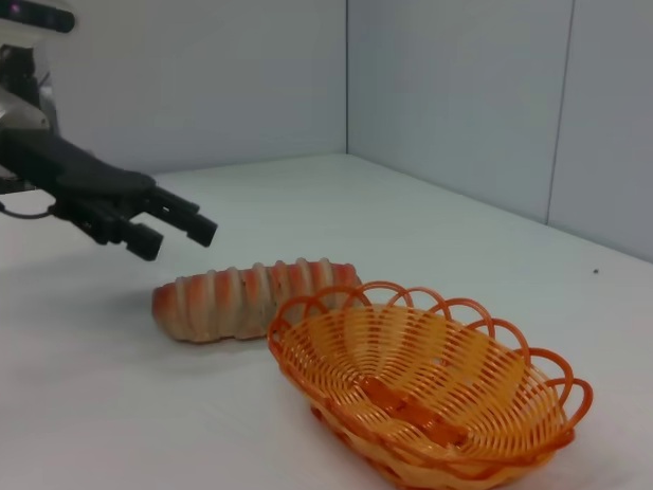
Checking: how far is point (166, 458) from my camera right now (mm)? Return JSON.
Answer: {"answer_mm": 326}
Tell me the distance from the camera to point (257, 78). Measure in mm. Return JSON.
Answer: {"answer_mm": 932}
What depth would a depth sensor at the camera report for point (537, 89) (mm)? Return JSON.
Answer: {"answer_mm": 654}
Does point (534, 252) appear deeper in the image than point (446, 455)? Return JSON.
Answer: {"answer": true}
How far back from the lens is point (138, 14) (mm)? Return JSON.
Answer: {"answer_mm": 837}
Does the gap between the lens and point (620, 86) exceed 300 millimetres? Return JSON.
Answer: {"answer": true}
Distance, point (257, 78) to point (537, 89) (mm)? Return JSON.
Answer: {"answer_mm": 427}
